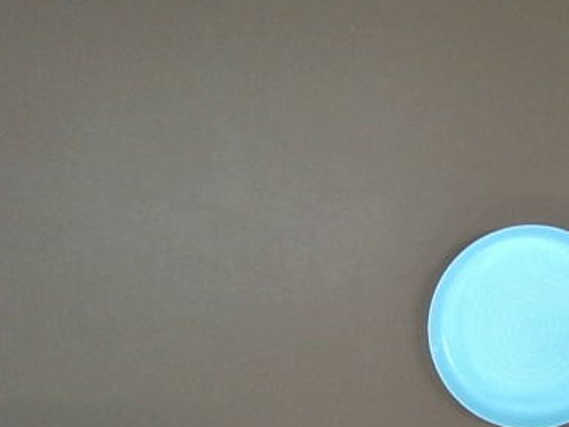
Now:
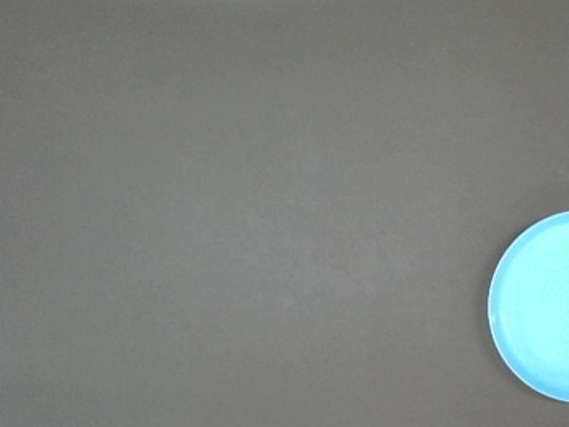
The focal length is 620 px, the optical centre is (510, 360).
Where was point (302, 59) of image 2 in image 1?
[224, 38]
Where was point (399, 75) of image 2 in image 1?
[335, 63]
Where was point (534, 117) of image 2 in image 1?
[484, 119]
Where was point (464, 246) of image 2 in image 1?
[404, 256]
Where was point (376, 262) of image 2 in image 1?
[306, 270]
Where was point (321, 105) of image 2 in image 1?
[245, 92]
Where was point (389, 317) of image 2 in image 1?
[320, 331]
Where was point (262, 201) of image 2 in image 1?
[176, 197]
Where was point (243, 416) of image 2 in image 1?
out of view
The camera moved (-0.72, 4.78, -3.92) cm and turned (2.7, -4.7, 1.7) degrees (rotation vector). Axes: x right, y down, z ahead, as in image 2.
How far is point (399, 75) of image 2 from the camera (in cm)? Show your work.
Match in image 1: (335, 63)
Lens distortion: small
Corrected for the turn = (335, 63) rotated by (-2.7, 4.7, -1.7) degrees = (384, 108)
Shift in y = 108 - 75 = 33 px
Pixels from centre = 108 - 360 = -252 px
Depth = (focal length · move down - pixels from centre · move ahead) / shift = (620 · 4.78 - (-252) · (-3.92)) / 33 = (2963.6 - 987.84) / 33 = 1975.76 / 33 = 59.9 cm
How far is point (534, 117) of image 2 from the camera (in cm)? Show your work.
Match in image 1: (484, 119)
Lens distortion: small
Corrected for the turn = (484, 119) rotated by (-2.7, 4.7, -1.7) degrees = (528, 152)
Shift in y = 152 - 117 = 35 px
Pixels from centre = 152 - 360 = -208 px
Depth = (focal length · move down - pixels from centre · move ahead) / shift = (620 · 4.78 - (-208) · (-3.92)) / 35 = (2963.6 - 815.36) / 35 = 2148.24 / 35 = 61.4 cm
